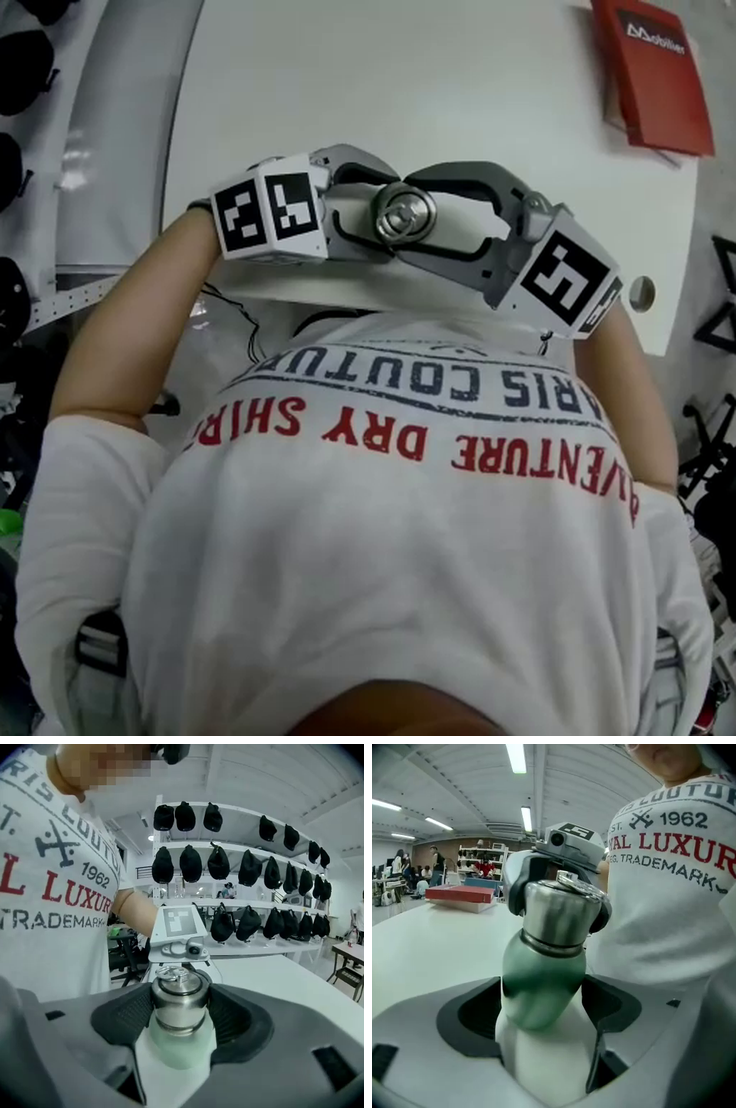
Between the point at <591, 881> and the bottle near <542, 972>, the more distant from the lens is the point at <591, 881>.
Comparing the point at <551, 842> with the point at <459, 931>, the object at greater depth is the point at <459, 931>.
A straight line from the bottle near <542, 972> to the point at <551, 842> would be fourteen centimetres long.
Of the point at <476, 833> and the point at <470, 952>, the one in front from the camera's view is the point at <470, 952>.
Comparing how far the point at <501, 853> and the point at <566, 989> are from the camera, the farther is the point at <501, 853>.
